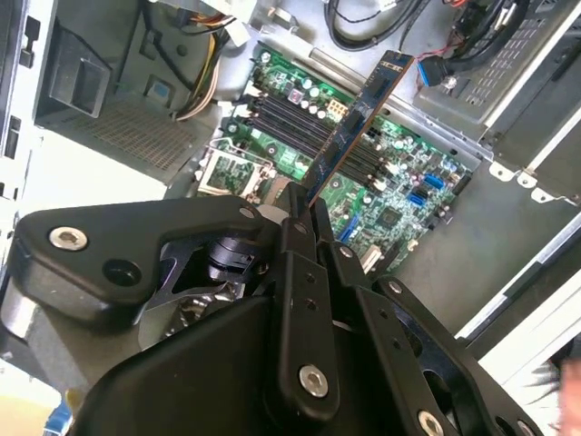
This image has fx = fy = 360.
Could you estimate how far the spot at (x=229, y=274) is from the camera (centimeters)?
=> 10.8 cm
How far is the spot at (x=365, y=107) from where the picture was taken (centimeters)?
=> 14.4 cm
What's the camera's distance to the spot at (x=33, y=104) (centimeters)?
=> 19.3 cm
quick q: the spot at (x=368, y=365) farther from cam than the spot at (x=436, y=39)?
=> no
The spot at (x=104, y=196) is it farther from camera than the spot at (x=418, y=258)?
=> no
